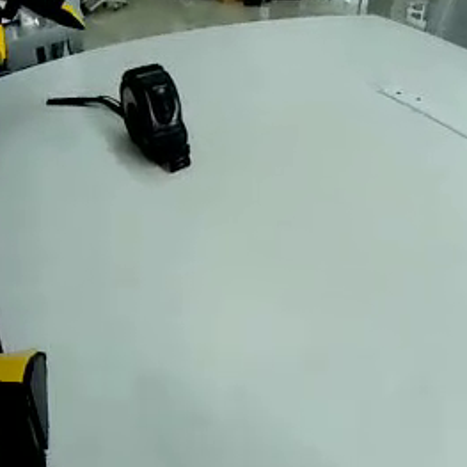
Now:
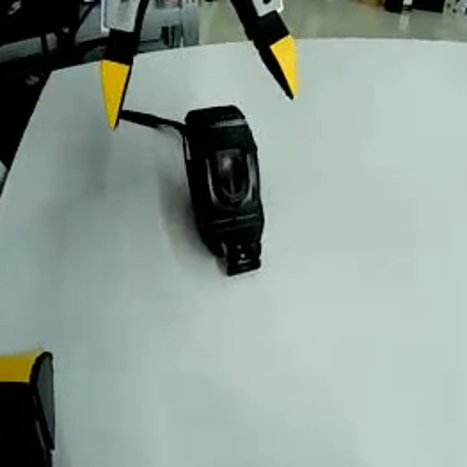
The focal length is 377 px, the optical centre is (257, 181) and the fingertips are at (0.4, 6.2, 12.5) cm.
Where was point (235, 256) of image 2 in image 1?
[173, 159]
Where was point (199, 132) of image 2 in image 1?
[133, 81]
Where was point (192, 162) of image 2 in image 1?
[134, 99]
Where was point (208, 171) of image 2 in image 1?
[148, 98]
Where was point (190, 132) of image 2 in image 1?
[128, 83]
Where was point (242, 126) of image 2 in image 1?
[163, 73]
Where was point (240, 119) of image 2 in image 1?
[160, 69]
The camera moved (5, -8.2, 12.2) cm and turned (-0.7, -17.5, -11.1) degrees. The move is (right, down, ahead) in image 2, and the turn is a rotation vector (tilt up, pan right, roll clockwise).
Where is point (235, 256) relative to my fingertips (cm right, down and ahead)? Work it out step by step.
Match in image 1: (173, 159)
Lens distortion: small
With the camera's turn undone = (173, 159) rotated by (0.7, 17.5, 11.1) degrees = (295, 150)
Parallax in y = 150 - 256 = -106 px
Pixels from centre = 150 - 181 = -31 px
Depth = (focal length * move down - pixels from centre * move ahead) / parallax = (377 * (-8.2) - (-31) * 12.2) / (-106) = (-3091.4 - (-378.2)) / (-106) = -2713.2 / (-106) = 25.6 cm
Right of the camera = (x - centre x) * depth / focal length = (235 - 257) * 25.6 / 377 = -1.5 cm
Down from the camera = (y - centre y) * depth / focal length = (256 - 181) * 25.6 / 377 = 5.1 cm
Offset = (right, down, depth) - fingertips = (-1.5, 5.1, 25.6) - (0.4, 6.2, 12.5) = (-1.9, -1.1, 13.1) cm
Between the fingers? no
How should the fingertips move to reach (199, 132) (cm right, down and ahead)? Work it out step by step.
Match in image 1: (133, 81)
Lens distortion: too large to triangulate
Depth ≈ 23.8 cm
Right of the camera = (x - centre x) * depth / focal length = (199 - 257) * 23.8 / 377 = -3.7 cm
Down from the camera = (y - centre y) * depth / focal length = (132 - 181) * 23.8 / 377 = -3.1 cm
Offset = (right, down, depth) - fingertips = (-3.7, -3.1, 23.8) - (0.4, 6.2, 12.5) = (-4.1, -9.3, 11.3) cm
Between the fingers? no
